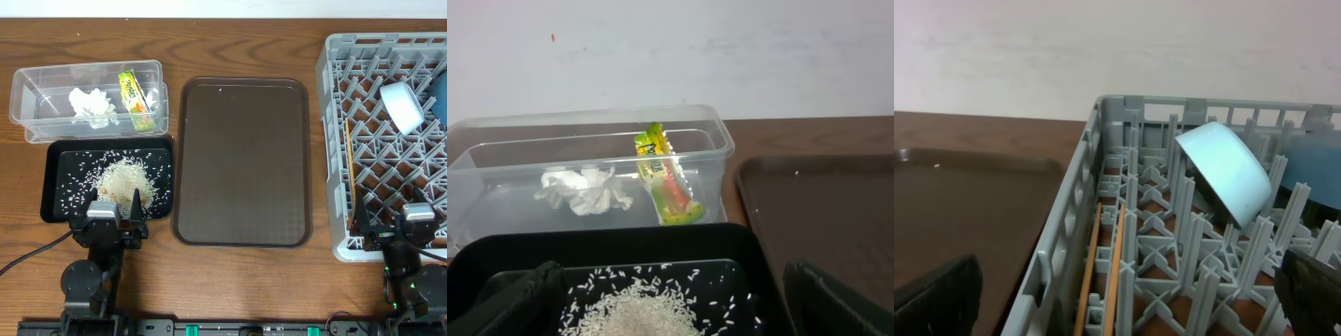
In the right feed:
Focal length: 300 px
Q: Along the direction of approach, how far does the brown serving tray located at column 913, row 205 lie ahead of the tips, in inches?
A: 9.7 in.
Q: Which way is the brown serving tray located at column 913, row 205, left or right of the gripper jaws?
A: Left.
